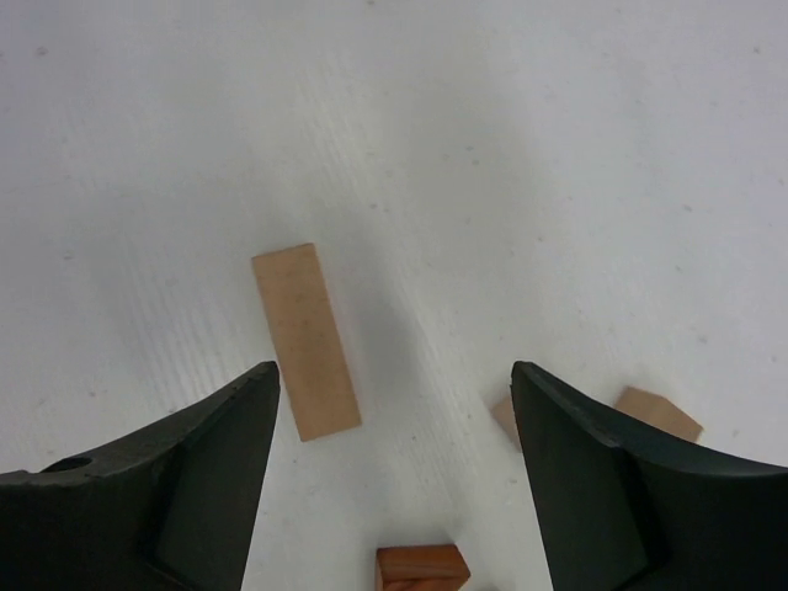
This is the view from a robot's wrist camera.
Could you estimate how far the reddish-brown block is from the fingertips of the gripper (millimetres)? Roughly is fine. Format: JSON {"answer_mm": 128}
